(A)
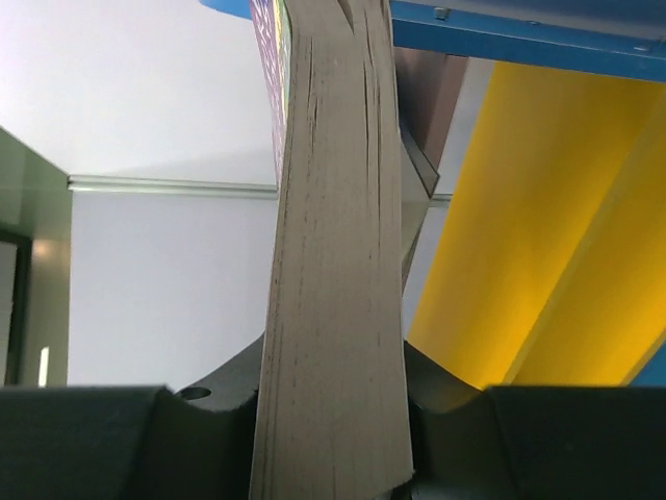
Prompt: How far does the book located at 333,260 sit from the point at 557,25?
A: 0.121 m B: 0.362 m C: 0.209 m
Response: C

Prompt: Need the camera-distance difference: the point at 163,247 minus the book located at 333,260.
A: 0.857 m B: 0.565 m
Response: A

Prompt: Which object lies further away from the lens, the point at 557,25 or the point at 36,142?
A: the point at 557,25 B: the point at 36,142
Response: B

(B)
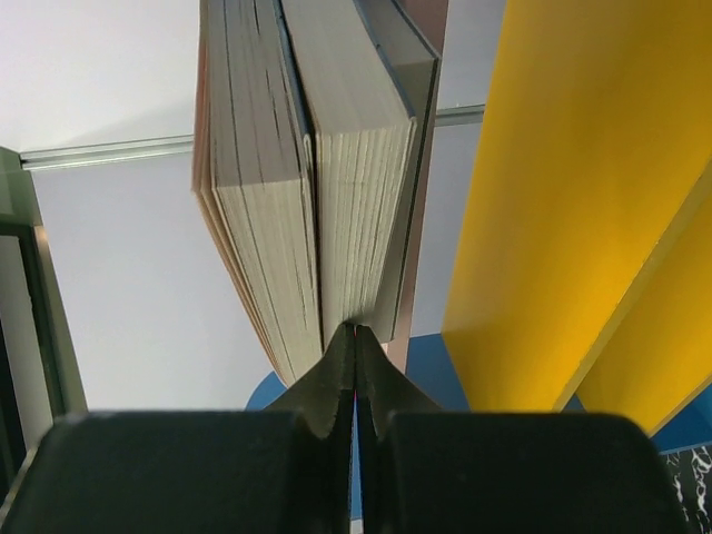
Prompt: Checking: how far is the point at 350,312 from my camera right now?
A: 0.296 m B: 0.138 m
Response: B

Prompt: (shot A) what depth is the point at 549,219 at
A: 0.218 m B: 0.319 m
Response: B

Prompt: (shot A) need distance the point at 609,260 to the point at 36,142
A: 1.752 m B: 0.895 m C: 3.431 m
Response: B

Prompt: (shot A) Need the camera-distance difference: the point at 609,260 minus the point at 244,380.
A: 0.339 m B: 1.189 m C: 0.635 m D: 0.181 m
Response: A

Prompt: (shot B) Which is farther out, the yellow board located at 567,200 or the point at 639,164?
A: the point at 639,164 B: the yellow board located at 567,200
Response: B

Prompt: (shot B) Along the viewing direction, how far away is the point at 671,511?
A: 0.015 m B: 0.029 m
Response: B

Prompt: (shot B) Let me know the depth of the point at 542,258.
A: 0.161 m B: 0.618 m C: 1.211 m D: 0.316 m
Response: D

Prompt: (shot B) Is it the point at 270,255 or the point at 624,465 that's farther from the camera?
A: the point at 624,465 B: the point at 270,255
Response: B

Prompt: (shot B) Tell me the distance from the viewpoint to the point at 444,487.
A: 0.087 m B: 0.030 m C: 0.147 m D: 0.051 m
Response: B

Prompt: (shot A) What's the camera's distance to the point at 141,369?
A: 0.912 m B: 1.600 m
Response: A

